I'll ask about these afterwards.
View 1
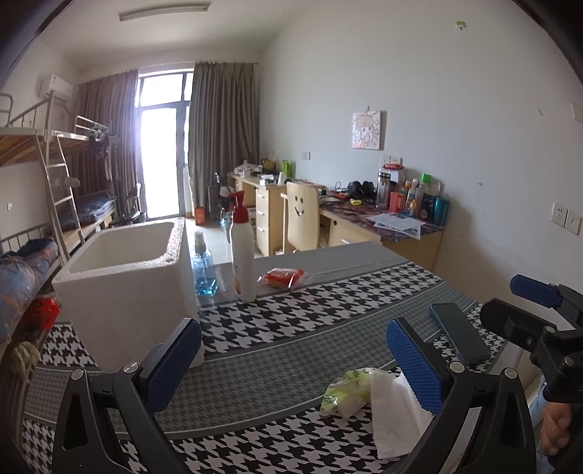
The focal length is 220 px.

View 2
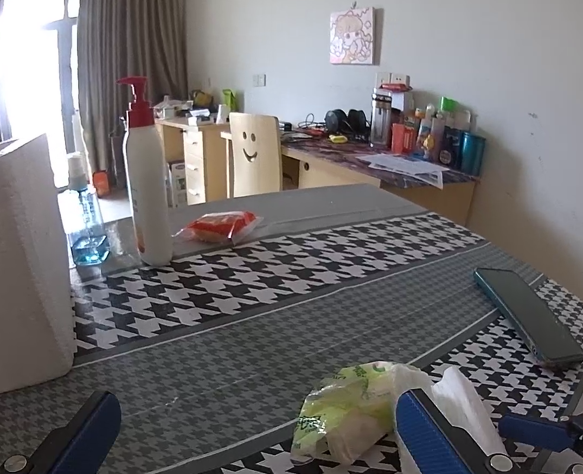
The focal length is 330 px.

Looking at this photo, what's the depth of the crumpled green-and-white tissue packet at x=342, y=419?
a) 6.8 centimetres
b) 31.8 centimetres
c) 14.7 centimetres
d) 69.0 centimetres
c)
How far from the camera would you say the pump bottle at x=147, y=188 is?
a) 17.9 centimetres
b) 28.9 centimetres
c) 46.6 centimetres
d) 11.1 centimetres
b)
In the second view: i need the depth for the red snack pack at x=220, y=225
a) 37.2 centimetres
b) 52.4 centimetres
a)
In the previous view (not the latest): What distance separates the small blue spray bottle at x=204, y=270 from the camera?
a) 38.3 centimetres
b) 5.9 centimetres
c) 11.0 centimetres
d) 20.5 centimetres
a)
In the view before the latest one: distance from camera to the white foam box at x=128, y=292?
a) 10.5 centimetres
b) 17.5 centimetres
b)
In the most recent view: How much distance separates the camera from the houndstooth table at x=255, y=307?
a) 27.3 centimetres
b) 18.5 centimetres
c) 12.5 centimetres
a)
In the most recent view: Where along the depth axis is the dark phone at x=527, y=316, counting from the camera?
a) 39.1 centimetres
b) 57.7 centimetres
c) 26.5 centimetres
c)
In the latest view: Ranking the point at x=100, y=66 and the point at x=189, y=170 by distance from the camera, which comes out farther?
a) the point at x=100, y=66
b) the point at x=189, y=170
a)
